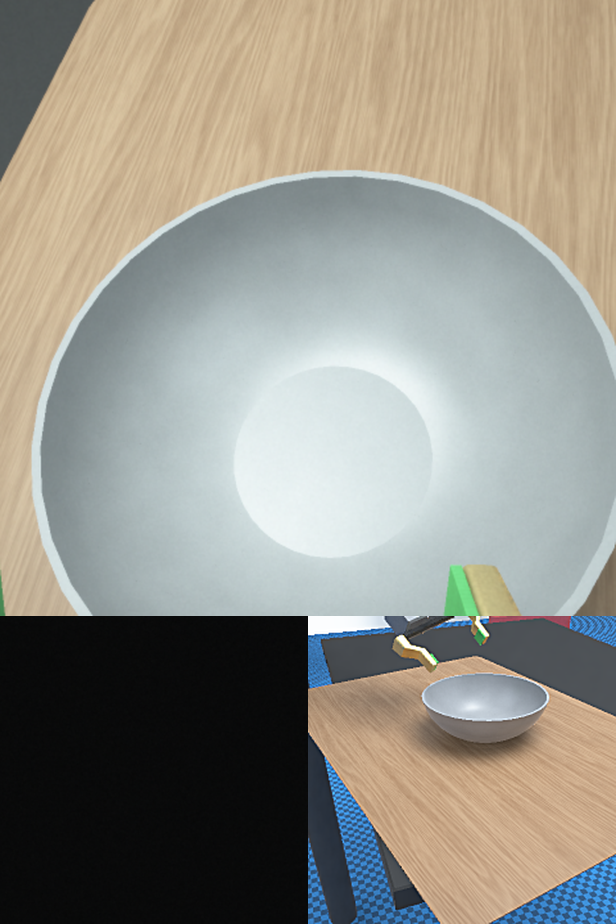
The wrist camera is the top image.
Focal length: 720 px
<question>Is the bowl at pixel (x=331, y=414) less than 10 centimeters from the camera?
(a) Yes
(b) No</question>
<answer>b</answer>
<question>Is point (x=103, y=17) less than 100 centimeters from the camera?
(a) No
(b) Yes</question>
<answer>b</answer>
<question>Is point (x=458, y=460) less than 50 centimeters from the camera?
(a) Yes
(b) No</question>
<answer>a</answer>
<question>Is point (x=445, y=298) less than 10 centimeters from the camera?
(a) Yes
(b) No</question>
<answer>b</answer>
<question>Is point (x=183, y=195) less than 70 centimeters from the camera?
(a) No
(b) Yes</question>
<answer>b</answer>
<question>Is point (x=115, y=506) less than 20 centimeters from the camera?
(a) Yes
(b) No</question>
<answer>b</answer>
